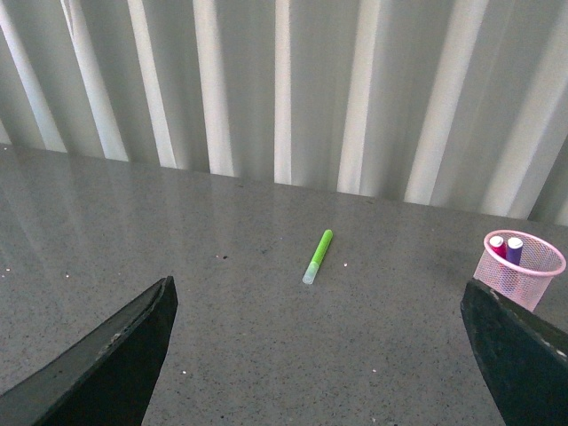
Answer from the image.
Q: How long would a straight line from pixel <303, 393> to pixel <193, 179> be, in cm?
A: 55.1 cm
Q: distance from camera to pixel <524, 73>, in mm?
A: 587 mm
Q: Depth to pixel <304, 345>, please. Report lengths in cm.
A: 41.8 cm
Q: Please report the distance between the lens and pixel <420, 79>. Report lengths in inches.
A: 24.8 in
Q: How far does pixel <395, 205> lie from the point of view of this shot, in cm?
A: 72.0 cm
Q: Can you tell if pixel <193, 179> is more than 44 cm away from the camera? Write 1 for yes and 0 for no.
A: 1
